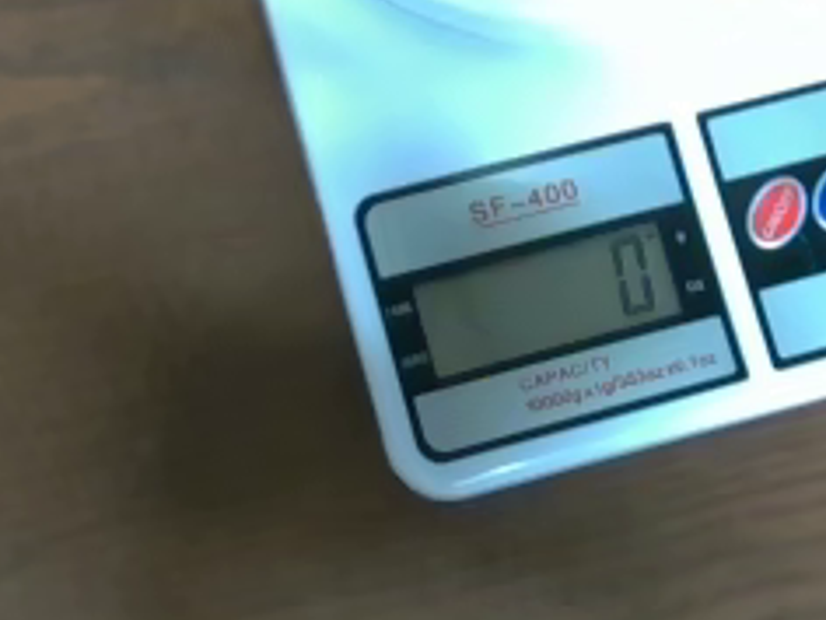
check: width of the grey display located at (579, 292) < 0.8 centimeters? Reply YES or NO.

NO

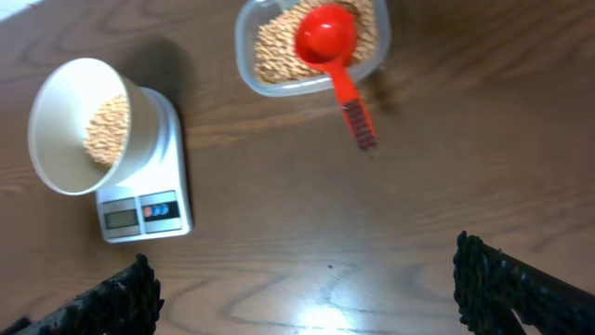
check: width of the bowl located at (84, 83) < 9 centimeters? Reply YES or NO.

NO

